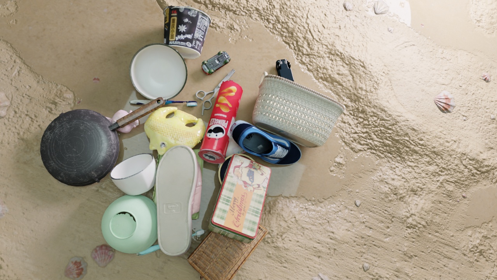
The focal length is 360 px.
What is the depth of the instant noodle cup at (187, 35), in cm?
101.2
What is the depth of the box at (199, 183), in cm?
95.4
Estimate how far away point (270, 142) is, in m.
0.911
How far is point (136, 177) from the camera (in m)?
0.877
